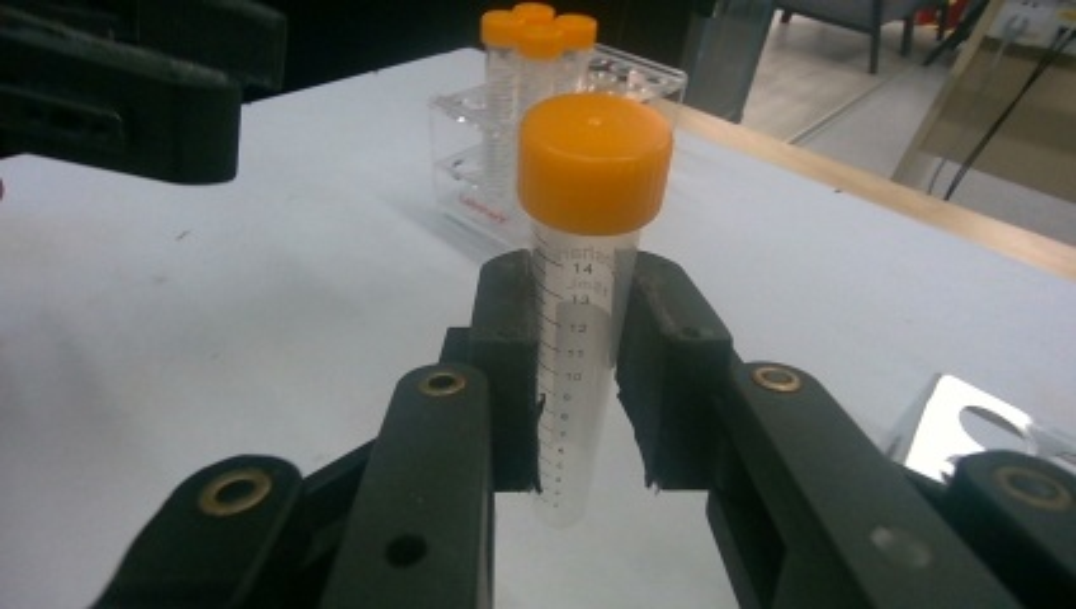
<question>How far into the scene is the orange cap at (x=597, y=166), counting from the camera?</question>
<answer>6.1 cm</answer>
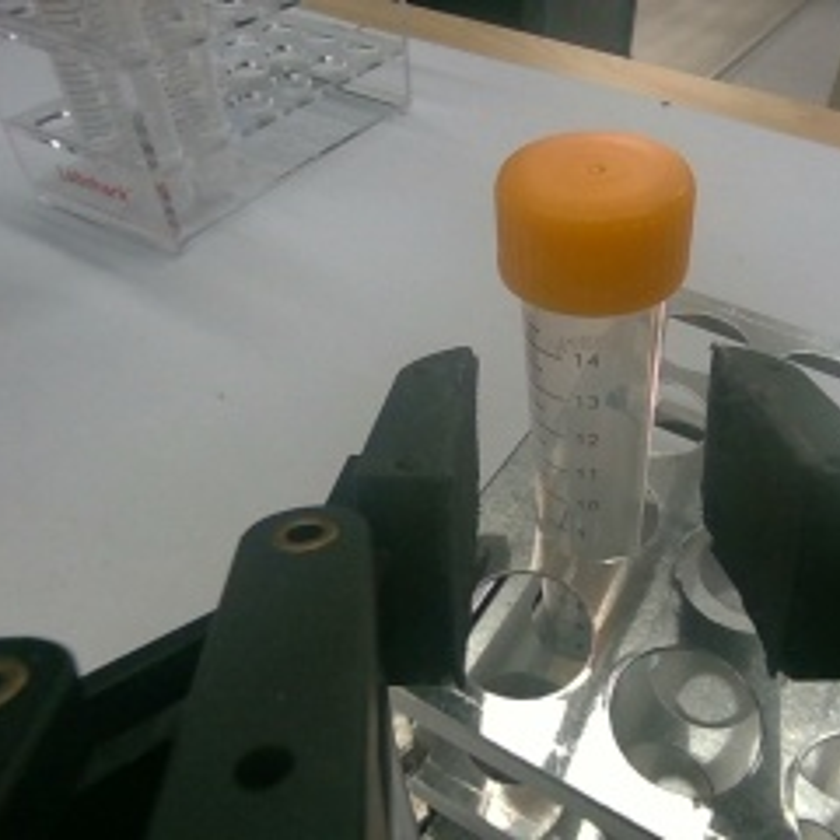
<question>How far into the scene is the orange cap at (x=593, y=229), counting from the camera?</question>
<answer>7.3 cm</answer>
